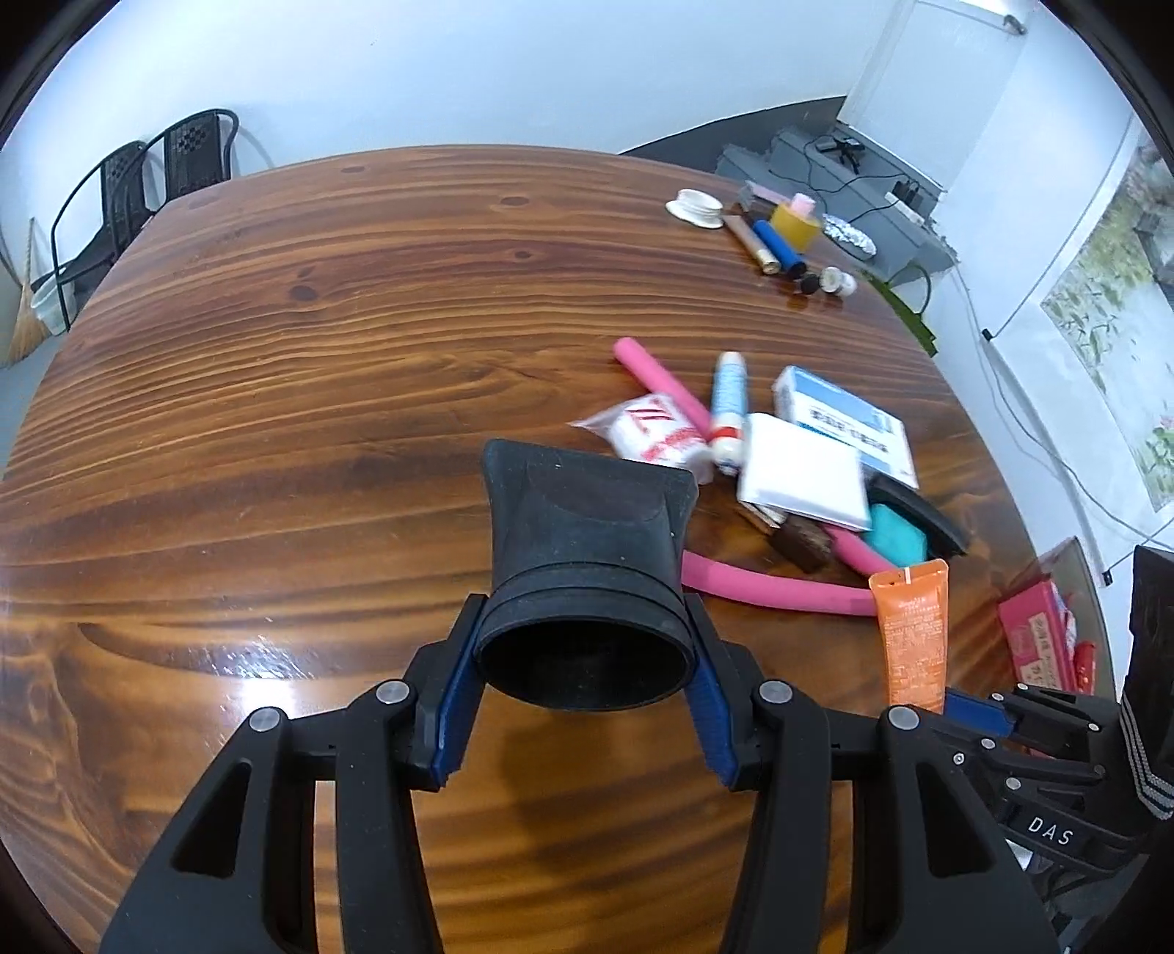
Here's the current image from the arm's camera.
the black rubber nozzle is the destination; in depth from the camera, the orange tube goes closer
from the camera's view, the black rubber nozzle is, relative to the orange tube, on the left.
